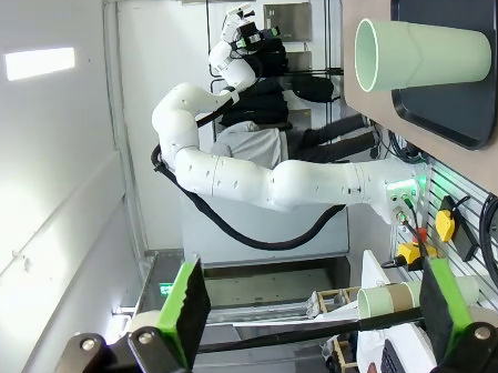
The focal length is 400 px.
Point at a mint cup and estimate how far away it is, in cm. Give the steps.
Position in the image: (424, 57)
Edges: (423, 24), (423, 86)
Size in pixels = 86 - 24 = 62 px
Actual size ≈ 7.3 cm
Distance = focal length * actual size / size in pixels = 400 * 7.3 / 62 = 47.1 cm
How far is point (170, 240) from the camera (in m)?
4.96
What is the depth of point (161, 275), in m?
4.73
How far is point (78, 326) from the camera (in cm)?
292.2
